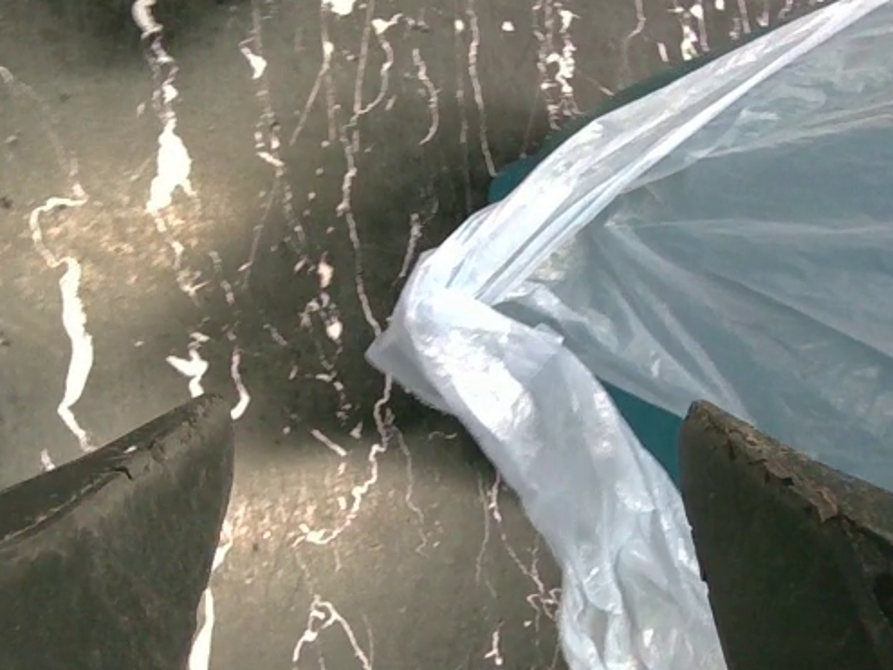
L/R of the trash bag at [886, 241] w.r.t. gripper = right
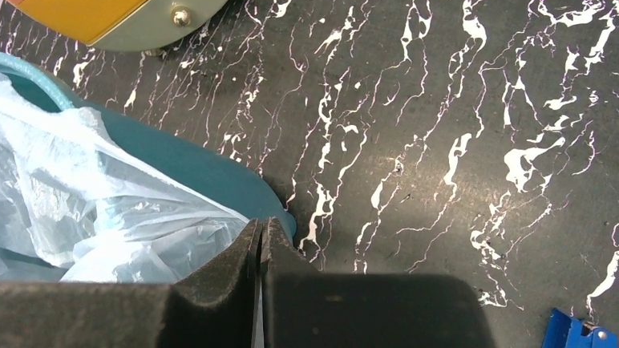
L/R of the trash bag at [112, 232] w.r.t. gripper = left
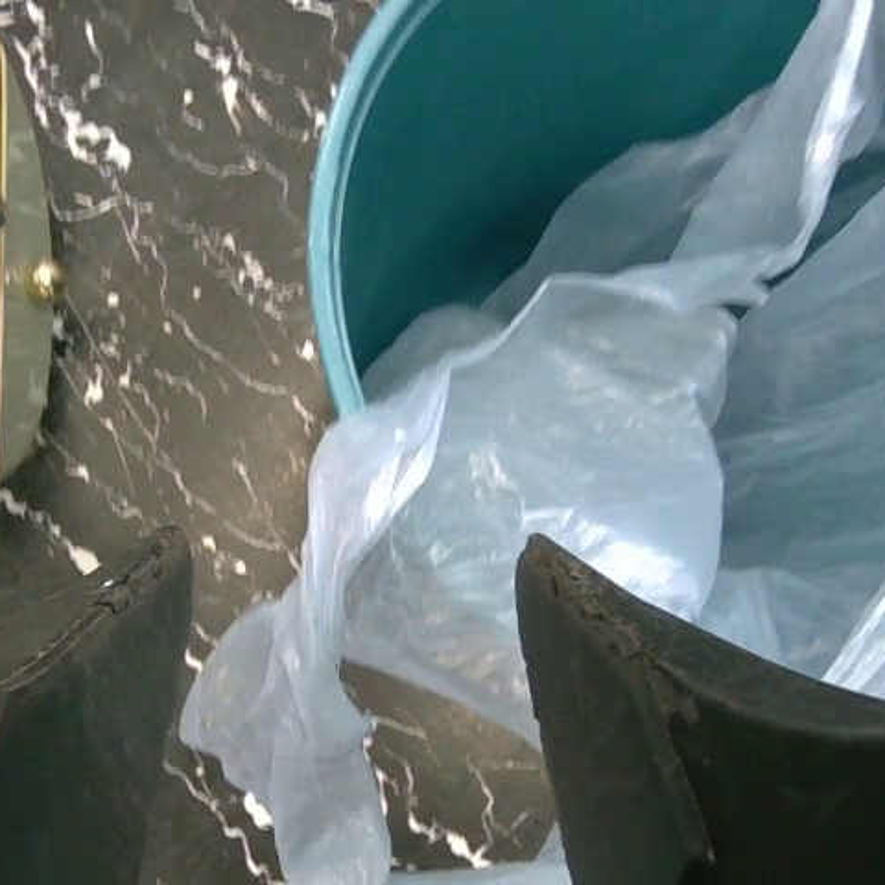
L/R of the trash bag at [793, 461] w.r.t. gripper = right
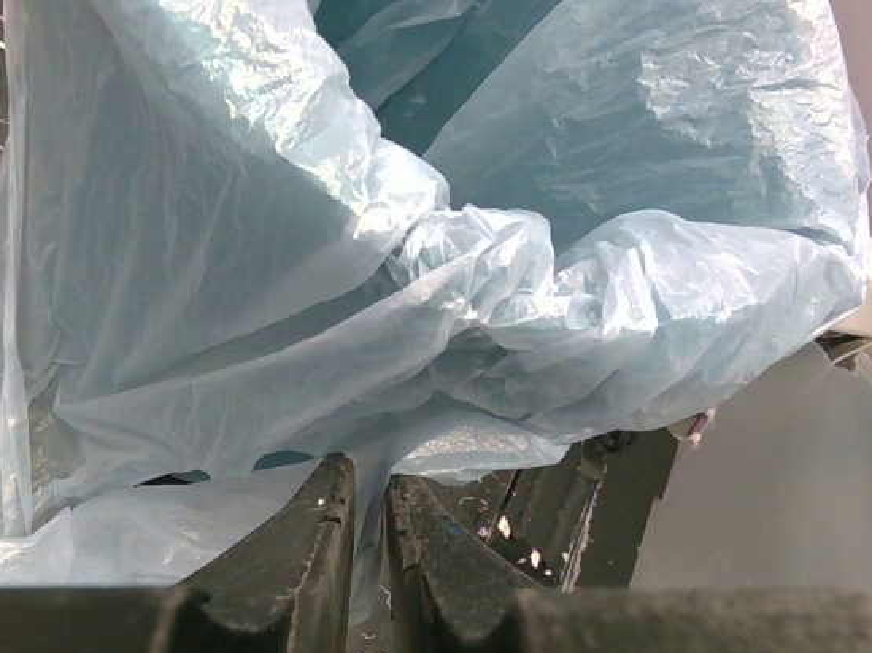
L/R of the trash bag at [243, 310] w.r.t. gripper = left
